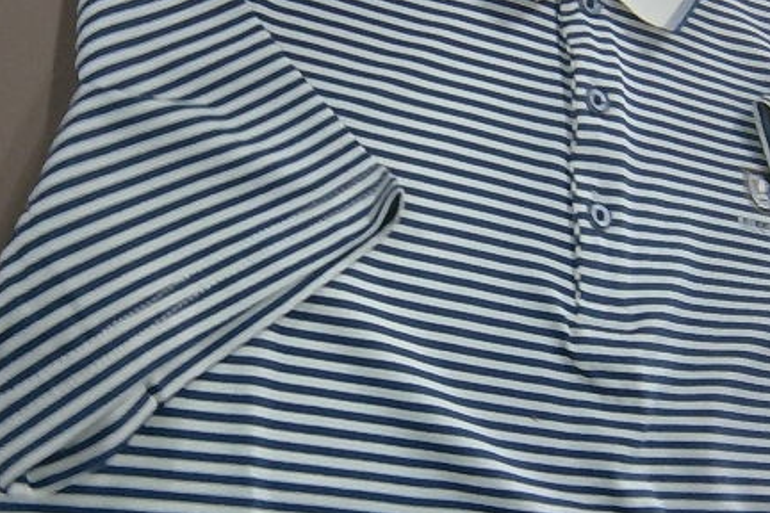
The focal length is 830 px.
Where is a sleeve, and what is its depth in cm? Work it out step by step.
Pixel: (204, 193)
Edges: (49, 147), (384, 233)
Size in the image = √((384 − 49)² + (233 − 147)²) = 346 px
True size ≈ 11.9 cm
Depth = focal length × true size / size in the image = 830 × 11.9 / 346 = 28.5 cm
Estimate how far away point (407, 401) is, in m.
0.28
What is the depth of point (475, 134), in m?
0.33
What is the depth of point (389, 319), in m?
0.29
